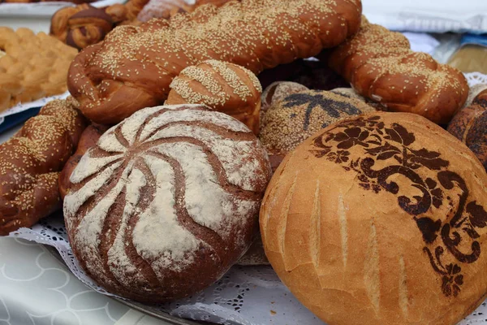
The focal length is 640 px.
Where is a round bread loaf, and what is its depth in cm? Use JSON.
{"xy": [166, 201], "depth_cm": 65.5}
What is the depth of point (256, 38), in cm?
86.9
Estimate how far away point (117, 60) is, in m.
0.811
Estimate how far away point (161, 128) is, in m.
0.708
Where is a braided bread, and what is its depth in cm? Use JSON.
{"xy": [398, 75], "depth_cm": 85.7}
